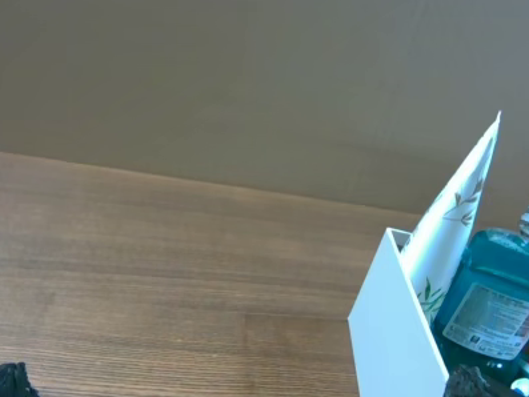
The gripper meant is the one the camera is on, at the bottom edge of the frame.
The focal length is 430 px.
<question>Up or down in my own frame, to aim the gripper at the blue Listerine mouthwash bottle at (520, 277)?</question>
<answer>Down.</answer>
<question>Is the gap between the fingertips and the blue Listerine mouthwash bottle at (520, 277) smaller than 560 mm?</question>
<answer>Yes.</answer>
